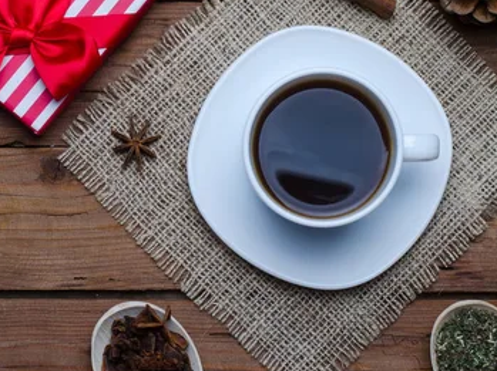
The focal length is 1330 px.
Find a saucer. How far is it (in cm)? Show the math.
Pixel: (284, 235)
Edge pixels: (264, 39), (363, 280)
Size in pixels = sqrt((363 - 264)^2 + (280 - 39)^2) = 261 px
Actual size: about 15.1 cm
Depth = focal length * actual size / size in pixels = 1330 * 15.1 / 261 = 76.9 cm
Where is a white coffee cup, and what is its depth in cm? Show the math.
Pixel: (395, 151)
Edge pixels: (244, 149), (439, 144)
Size in pixels = sqrt((439 - 244)^2 + (149 - 144)^2) = 195 px
Actual size: about 10.5 cm
Depth = focal length * actual size / size in pixels = 1330 * 10.5 / 195 = 71.6 cm
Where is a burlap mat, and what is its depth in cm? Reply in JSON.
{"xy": [181, 93], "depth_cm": 79.8}
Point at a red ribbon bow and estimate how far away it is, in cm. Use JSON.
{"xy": [16, 9], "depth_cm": 79.4}
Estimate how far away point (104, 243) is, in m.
0.800
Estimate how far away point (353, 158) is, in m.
0.740
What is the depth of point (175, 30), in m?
0.801
